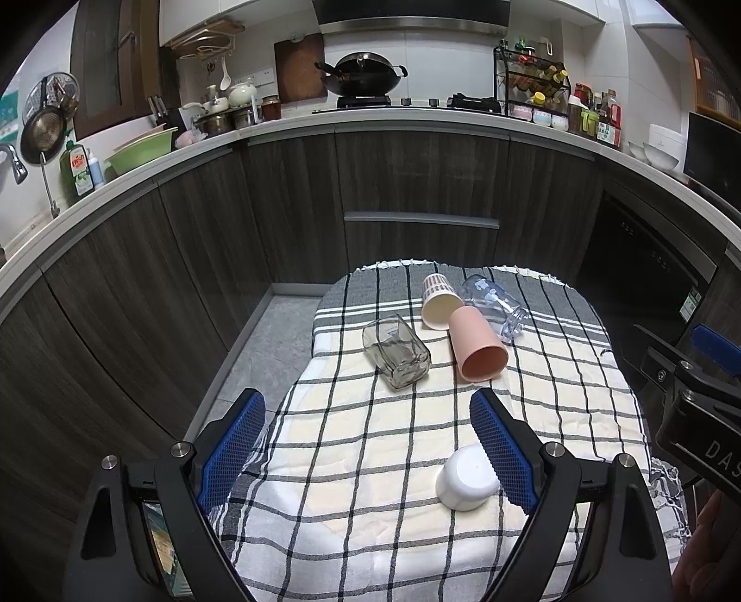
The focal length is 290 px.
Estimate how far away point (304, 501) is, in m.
0.273
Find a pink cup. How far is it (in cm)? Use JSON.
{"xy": [487, 362], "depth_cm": 39.6}
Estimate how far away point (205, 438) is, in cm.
7.4
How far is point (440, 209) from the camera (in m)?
0.959
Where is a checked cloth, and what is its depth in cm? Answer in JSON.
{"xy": [333, 511], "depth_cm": 26.5}
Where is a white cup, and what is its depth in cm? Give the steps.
Position in the image: (441, 299)
Edges: (422, 300), (463, 303)
Size in pixels = √((463 - 422)² + (303 - 300)²) = 41 px
True size ≈ 6.8 cm
Depth = focal length · true size / size in pixels = 290 · 6.8 / 41 = 48.1 cm
